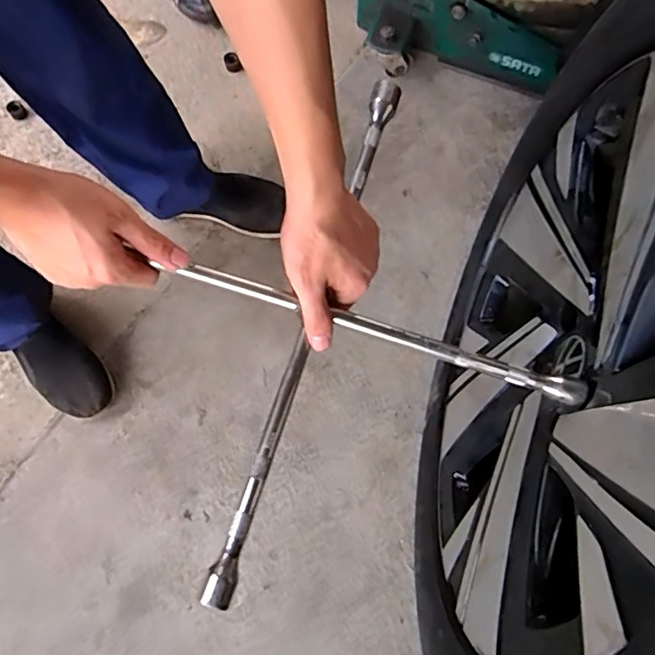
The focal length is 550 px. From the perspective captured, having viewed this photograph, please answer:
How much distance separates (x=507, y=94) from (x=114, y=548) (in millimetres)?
1014

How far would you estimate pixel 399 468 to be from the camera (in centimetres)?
84.8

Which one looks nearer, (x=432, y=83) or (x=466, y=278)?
(x=466, y=278)

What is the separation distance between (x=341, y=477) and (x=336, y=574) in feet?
0.46

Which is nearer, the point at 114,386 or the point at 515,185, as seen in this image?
the point at 515,185

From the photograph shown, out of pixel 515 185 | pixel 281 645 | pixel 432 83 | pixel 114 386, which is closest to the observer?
pixel 515 185

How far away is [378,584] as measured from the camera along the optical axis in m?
0.80

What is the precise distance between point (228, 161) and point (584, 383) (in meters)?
0.74

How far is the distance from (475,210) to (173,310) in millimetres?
547

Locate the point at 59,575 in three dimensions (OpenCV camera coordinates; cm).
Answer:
(-39.2, 36.3, 79.6)

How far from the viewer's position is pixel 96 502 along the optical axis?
2.716 feet

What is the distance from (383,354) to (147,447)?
15.83 inches

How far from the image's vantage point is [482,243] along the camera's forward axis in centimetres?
77.7

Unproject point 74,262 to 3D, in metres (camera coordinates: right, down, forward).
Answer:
(-0.197, -0.050, 0.431)

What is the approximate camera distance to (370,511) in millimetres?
832

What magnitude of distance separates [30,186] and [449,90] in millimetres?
854

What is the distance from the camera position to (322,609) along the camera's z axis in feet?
2.60

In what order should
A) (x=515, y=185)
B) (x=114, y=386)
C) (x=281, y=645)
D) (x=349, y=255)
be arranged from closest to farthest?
1. (x=349, y=255)
2. (x=515, y=185)
3. (x=281, y=645)
4. (x=114, y=386)

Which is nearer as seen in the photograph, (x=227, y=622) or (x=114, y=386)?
(x=227, y=622)

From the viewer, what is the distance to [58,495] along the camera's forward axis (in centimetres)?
83.1

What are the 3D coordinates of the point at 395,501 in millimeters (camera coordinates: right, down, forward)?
(105, 267, 834)

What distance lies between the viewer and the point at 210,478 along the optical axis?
83.8cm

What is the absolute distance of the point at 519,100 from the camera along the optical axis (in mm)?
1004
